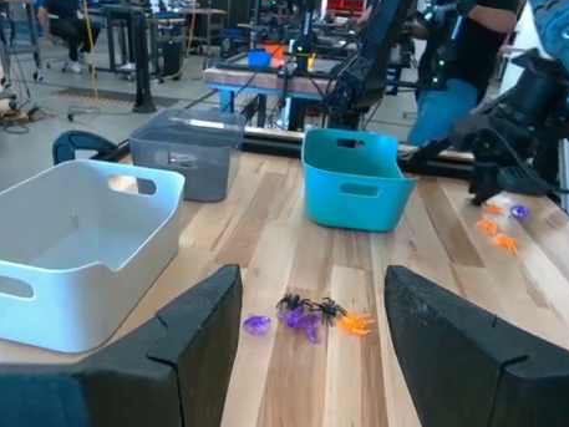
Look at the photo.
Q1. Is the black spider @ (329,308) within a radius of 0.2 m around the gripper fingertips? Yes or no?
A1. no

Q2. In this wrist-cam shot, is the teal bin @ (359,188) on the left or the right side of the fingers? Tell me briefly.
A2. The teal bin @ (359,188)? right.

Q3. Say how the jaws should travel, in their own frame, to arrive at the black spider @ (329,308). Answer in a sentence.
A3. Shift 0.034 m right, 0.151 m down and 0.225 m forward.

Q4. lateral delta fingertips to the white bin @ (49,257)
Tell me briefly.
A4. About 0.246 m left.

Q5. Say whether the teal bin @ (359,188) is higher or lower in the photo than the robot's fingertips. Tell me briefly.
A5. In the photo, the teal bin @ (359,188) appears higher than the robot's fingertips.

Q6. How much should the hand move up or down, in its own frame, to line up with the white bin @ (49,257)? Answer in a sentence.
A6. The gripper's vertical error to the white bin @ (49,257), expressed in its own frame, is 0.122 m down.

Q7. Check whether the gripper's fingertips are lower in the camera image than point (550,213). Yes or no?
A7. Yes.

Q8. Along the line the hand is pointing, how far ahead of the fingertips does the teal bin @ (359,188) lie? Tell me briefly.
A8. 0.373 m in the pointing direction.

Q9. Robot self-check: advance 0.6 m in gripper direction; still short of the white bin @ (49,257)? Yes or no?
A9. no

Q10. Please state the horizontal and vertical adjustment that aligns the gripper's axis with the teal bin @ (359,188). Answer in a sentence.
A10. To line the gripper up with the teal bin @ (359,188) in its own frame, it should move 0.083 m right and 0.079 m down.

